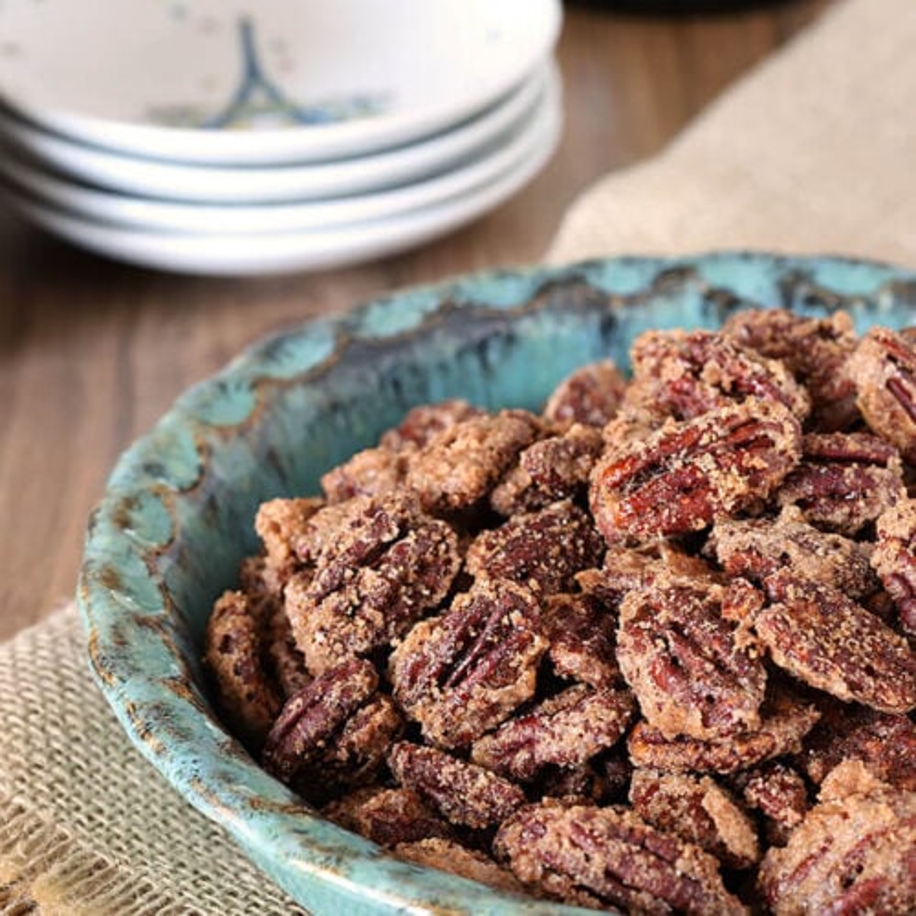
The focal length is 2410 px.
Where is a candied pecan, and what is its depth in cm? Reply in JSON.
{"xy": [693, 471], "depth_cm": 36.7}
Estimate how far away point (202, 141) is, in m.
0.545
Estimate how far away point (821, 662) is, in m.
0.339
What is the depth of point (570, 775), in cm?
35.3
